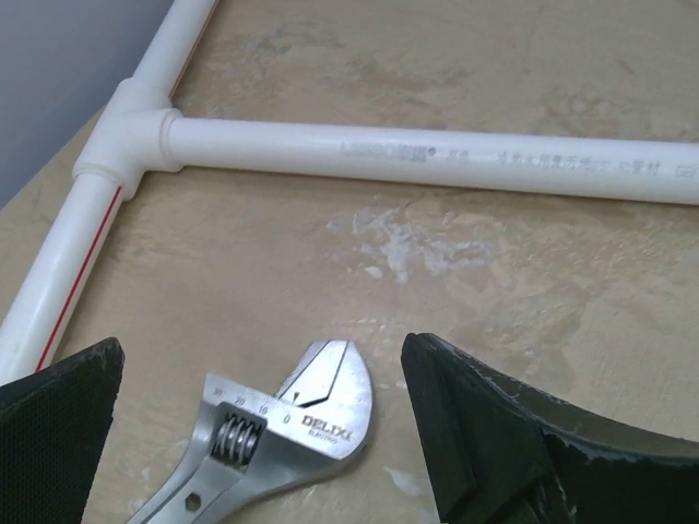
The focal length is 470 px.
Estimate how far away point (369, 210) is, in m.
0.24
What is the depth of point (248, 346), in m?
0.21
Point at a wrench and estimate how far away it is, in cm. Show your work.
Pixel: (273, 442)
Opposite edges: (220, 377), (267, 495)
Span in pixels = √((267 - 220)² + (495 - 377)²) = 127 px
Actual span ≈ 4.7 cm
Distance = focal length × actual span / span in pixels = 470 × 4.7 / 127 = 17.4 cm
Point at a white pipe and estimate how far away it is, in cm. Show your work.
Pixel: (653, 171)
Opposite edges: (459, 186), (461, 132)
Span in pixels = √((461 - 459)² + (186 - 132)²) = 54 px
Actual span ≈ 2.4 cm
Distance = focal length × actual span / span in pixels = 470 × 2.4 / 54 = 20.9 cm
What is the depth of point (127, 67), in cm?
33.3
